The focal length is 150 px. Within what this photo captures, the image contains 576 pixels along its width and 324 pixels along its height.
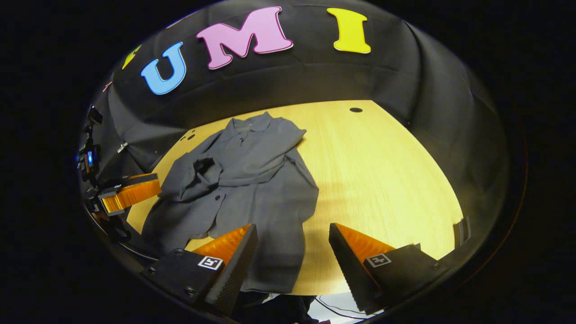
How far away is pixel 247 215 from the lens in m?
0.238

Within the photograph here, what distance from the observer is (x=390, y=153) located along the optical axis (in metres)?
0.298

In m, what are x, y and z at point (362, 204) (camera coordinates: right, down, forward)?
(0.129, 0.077, 0.225)

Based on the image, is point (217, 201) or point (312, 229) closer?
point (312, 229)

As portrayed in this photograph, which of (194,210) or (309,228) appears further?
(194,210)

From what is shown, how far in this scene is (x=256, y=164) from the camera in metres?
0.314

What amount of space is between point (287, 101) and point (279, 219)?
1.937ft

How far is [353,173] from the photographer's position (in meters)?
0.283

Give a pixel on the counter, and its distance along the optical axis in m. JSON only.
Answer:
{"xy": [382, 171], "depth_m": 0.266}

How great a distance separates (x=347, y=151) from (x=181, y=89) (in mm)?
791

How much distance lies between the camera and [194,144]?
58.5 centimetres

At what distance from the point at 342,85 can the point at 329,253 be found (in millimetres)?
672

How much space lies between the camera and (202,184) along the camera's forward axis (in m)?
0.285

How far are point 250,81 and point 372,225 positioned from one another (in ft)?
2.223

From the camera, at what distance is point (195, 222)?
234mm

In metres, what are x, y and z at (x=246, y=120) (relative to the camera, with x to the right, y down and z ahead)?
(-0.184, -0.221, 0.581)

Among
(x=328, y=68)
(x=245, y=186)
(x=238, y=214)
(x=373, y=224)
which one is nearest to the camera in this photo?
(x=373, y=224)

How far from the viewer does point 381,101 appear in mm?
524
